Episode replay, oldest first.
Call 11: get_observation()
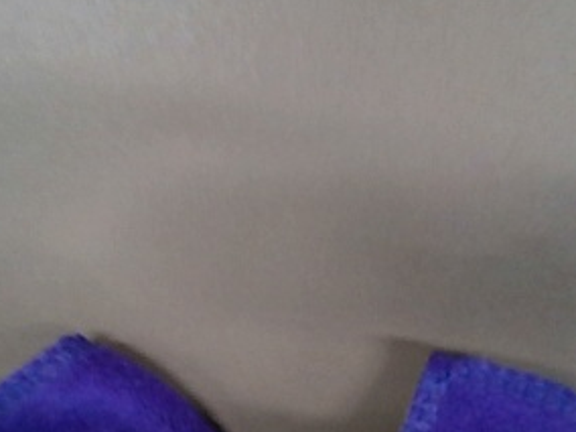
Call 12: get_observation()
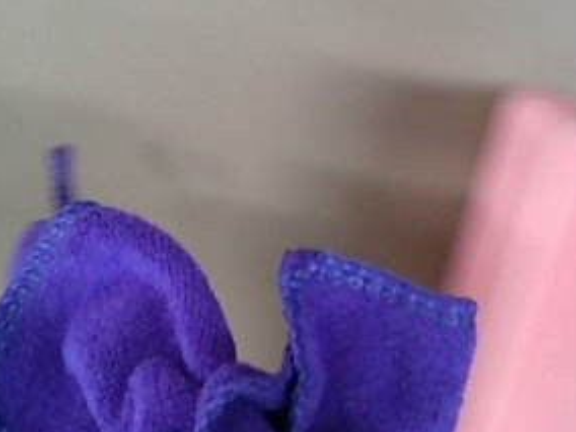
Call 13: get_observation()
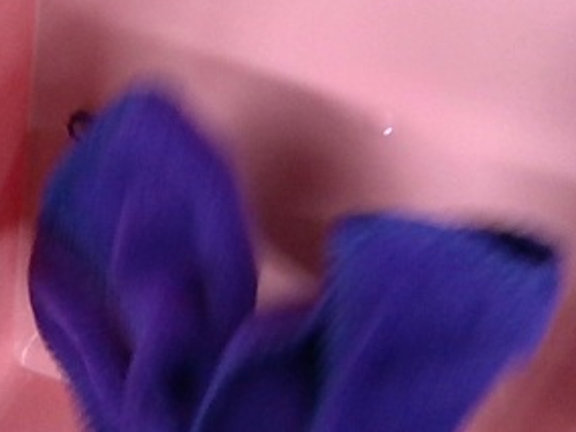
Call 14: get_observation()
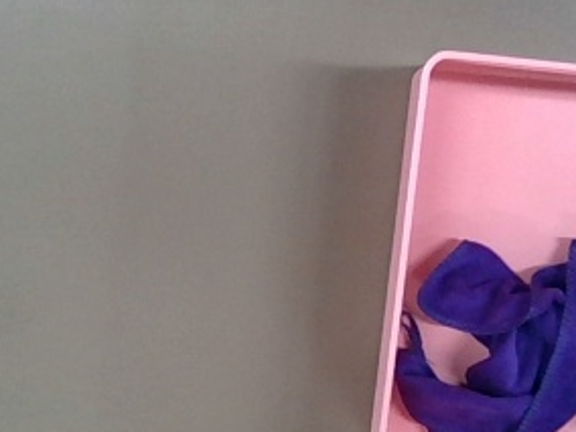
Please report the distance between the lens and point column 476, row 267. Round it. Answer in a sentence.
The distance from the camera to point column 476, row 267 is 55 centimetres.
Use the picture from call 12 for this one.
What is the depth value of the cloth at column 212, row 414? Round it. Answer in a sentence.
The estimated depth of the cloth at column 212, row 414 from the camera is 13 centimetres.
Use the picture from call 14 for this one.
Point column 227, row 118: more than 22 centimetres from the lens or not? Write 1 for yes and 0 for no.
1
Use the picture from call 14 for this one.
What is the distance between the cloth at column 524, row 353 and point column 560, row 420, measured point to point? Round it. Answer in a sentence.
A straight line from the cloth at column 524, row 353 to point column 560, row 420 would be 6 centimetres long.
